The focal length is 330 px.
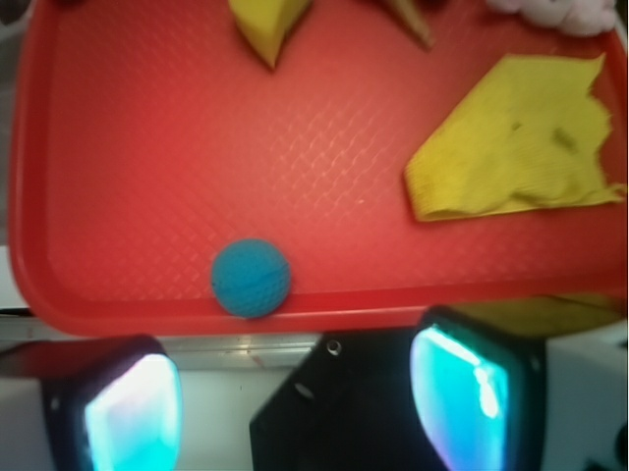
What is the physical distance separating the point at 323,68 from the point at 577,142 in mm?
155

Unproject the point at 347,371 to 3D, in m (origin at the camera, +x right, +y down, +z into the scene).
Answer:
(0.025, 0.068, 0.167)

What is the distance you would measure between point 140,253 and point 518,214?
22.3cm

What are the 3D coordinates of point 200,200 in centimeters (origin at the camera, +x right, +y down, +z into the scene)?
(-5.8, -2.4, 19.3)

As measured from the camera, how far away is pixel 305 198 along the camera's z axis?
189mm

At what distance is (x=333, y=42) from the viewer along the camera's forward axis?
194mm

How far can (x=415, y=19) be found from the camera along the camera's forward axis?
18.8 centimetres

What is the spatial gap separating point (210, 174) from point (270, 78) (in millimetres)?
69

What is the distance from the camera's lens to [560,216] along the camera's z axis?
179 millimetres

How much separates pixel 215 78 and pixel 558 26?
21.9 cm

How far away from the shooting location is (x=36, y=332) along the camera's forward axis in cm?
19.9

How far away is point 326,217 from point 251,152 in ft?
0.196

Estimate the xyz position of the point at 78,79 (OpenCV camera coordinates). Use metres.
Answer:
(-0.147, -0.107, 0.203)

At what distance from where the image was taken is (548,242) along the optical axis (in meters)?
0.178

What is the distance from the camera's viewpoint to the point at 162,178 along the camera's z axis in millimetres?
195

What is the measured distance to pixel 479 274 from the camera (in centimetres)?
18.0

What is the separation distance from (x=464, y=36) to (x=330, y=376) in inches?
8.49

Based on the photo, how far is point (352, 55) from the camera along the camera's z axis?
0.633 feet
